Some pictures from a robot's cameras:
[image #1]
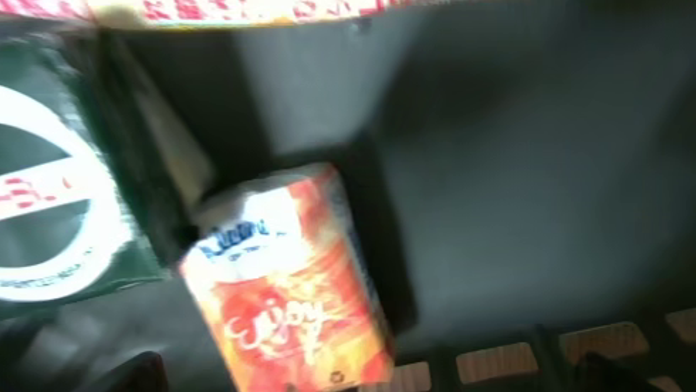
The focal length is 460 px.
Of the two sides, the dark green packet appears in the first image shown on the left.
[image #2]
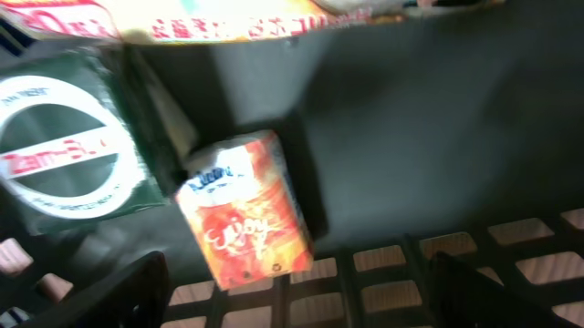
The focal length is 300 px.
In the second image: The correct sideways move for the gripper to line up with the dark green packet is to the left.
